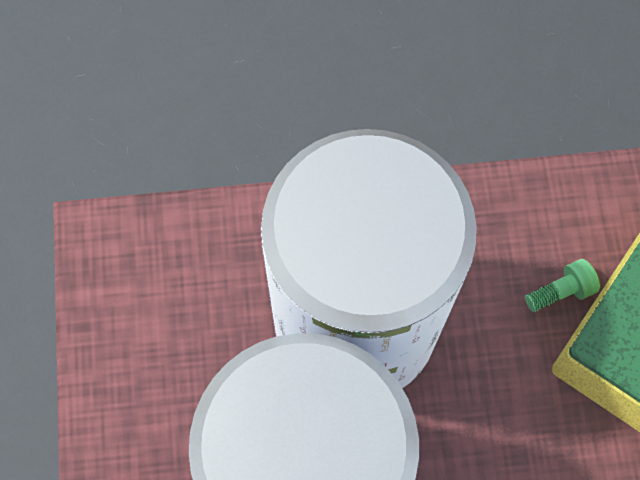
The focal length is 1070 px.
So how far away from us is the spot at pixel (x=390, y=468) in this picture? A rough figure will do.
30cm.

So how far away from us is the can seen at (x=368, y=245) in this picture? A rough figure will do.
32cm.

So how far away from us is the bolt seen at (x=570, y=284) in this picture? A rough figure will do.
43cm.

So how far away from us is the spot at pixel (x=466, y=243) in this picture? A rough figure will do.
32cm.

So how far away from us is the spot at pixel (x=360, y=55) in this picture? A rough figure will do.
134cm.

